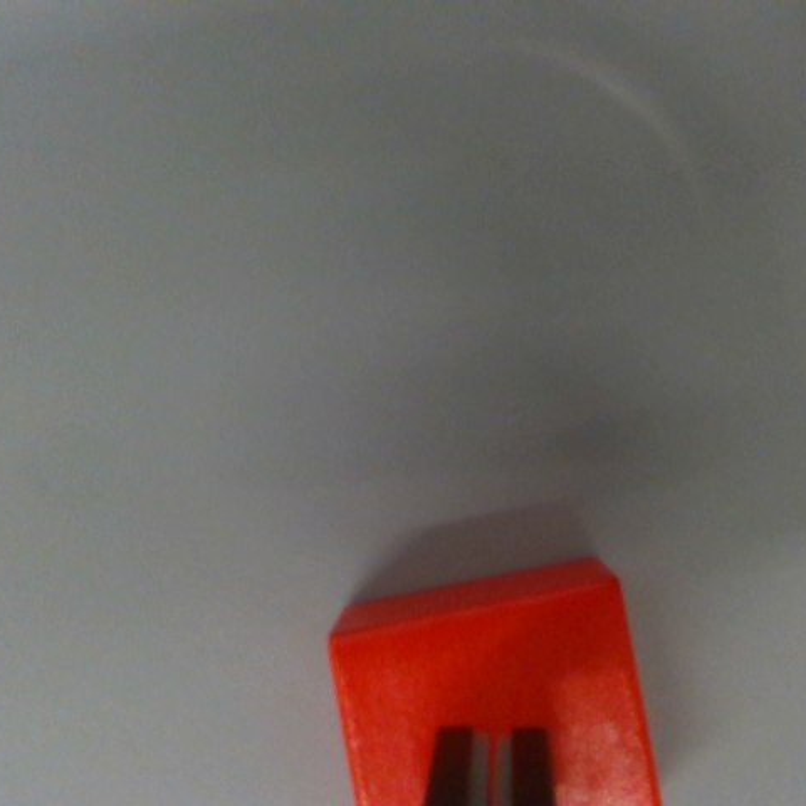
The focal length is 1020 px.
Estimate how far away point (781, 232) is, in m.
0.171
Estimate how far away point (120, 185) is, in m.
0.166
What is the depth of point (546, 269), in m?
0.170
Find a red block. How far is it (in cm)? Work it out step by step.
Pixel: (497, 655)
Opposite edges: (345, 732), (637, 679)
Apparent size = √((637 − 345)² + (732 − 679)²) = 297 px
Actual size ≈ 4.3 cm
Distance = focal length × actual size ÷ apparent size = 1020 × 4.3 ÷ 297 = 14.8 cm
